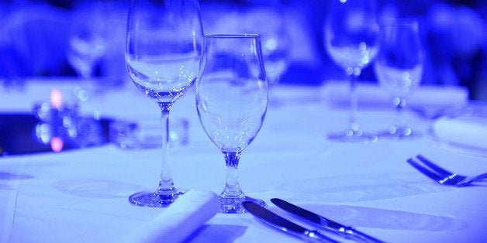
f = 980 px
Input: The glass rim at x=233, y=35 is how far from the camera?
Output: about 0.907 metres
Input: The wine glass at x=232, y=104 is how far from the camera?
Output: about 0.909 metres
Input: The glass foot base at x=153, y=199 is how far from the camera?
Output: about 0.967 metres
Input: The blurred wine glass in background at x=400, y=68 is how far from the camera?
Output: about 1.323 metres
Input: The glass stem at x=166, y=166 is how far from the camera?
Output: about 0.983 metres
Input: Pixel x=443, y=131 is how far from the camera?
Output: about 1.242 metres
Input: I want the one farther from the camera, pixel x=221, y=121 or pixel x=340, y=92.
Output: pixel x=340, y=92
